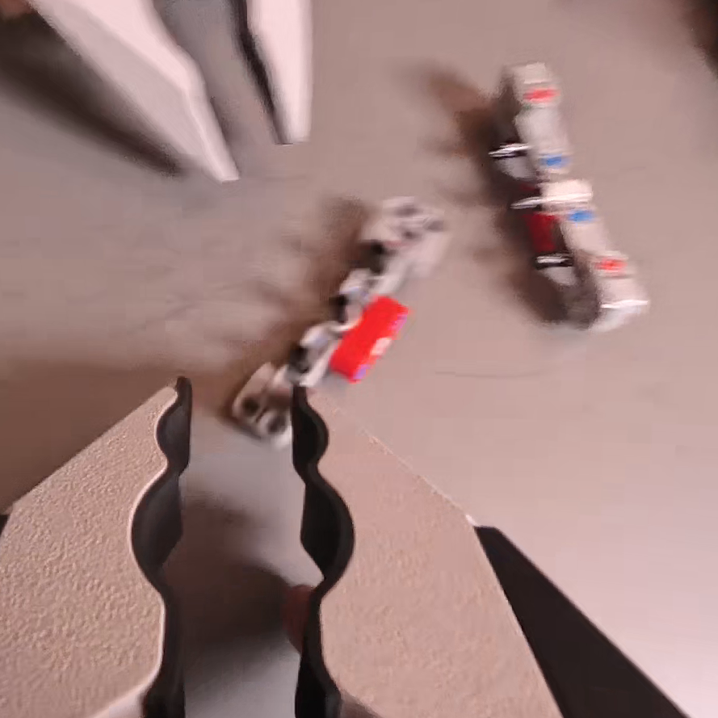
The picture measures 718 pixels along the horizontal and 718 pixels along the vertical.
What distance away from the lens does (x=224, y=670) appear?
14.1 centimetres

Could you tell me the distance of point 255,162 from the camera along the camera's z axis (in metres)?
0.190

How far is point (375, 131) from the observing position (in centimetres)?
20.0

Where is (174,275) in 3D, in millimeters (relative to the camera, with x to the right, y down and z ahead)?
(-51, -21, 174)

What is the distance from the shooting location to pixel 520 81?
7.39 inches

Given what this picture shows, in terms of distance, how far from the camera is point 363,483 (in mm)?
102

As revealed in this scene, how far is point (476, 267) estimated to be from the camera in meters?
0.190

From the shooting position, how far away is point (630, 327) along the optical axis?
0.627ft

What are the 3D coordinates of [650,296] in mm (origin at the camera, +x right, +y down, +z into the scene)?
(75, -14, 195)

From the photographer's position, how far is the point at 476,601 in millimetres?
82

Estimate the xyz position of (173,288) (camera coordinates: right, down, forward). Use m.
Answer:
(-0.051, -0.018, 0.173)

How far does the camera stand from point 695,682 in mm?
161
